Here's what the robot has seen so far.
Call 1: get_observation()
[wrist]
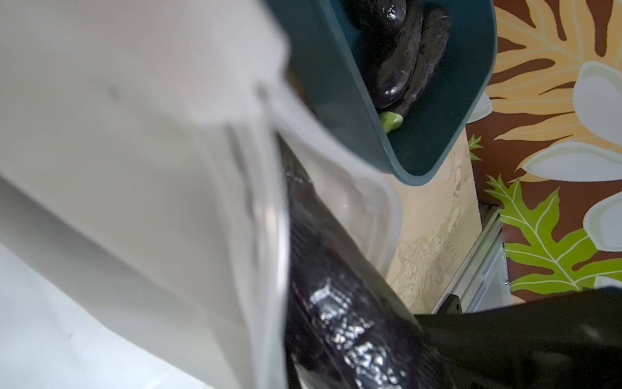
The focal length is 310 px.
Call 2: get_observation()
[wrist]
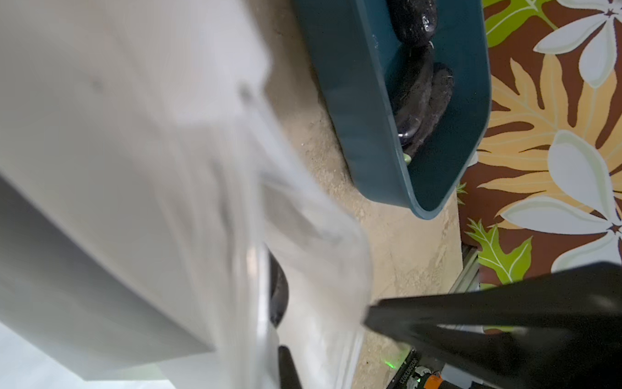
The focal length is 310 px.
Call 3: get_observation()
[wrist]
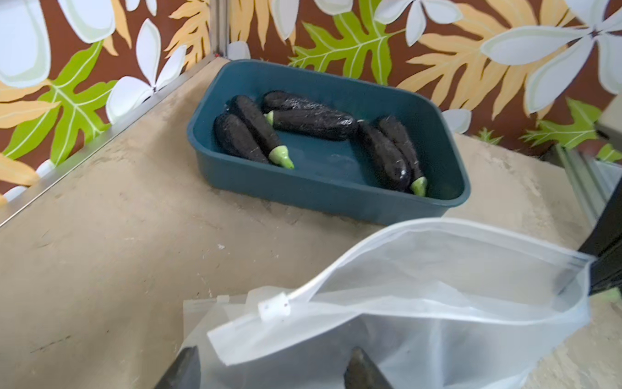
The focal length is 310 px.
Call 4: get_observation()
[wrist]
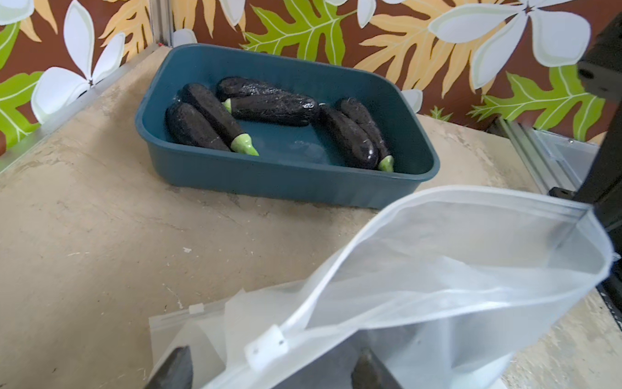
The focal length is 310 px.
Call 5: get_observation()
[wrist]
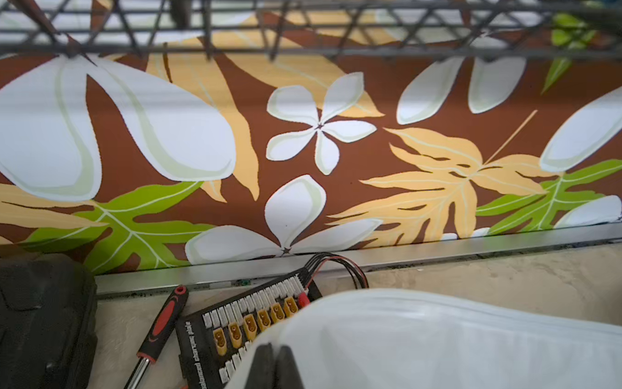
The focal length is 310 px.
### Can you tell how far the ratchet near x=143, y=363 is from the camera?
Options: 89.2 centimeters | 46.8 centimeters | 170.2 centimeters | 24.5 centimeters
24.5 centimeters

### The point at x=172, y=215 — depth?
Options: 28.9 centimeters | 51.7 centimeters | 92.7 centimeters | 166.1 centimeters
28.9 centimeters

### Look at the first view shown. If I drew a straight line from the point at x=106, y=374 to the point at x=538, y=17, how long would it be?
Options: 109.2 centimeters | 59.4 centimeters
59.4 centimeters

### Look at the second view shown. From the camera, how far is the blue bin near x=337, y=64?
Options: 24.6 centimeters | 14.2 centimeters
24.6 centimeters

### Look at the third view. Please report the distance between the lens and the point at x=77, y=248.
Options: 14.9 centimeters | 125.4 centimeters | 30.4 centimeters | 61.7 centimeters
30.4 centimeters

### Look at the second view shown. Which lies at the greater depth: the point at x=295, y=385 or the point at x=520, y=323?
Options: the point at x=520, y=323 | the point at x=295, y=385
the point at x=520, y=323

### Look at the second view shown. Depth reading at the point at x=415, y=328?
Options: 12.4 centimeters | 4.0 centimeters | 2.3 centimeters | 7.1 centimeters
12.4 centimeters

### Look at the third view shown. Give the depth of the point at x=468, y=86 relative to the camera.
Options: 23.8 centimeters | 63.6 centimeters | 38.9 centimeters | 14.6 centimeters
63.6 centimeters

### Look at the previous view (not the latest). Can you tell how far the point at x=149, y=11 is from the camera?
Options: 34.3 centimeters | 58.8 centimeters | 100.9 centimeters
58.8 centimeters

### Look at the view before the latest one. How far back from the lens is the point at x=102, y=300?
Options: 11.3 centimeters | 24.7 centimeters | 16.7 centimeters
24.7 centimeters

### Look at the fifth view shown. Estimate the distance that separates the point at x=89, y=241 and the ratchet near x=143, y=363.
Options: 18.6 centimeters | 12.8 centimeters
12.8 centimeters

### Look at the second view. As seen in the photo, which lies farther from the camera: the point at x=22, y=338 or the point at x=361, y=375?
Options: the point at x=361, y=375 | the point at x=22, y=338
the point at x=361, y=375

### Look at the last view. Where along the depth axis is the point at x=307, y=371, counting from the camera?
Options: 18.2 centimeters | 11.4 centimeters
11.4 centimeters

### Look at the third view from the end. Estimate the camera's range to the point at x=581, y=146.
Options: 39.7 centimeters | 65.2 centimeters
65.2 centimeters

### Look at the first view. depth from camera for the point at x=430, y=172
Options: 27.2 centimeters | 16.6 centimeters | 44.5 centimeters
27.2 centimeters

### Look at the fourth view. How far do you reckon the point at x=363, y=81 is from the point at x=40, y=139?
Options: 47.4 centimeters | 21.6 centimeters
47.4 centimeters

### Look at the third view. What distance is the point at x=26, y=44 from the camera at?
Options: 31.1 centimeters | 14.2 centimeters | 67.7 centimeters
31.1 centimeters

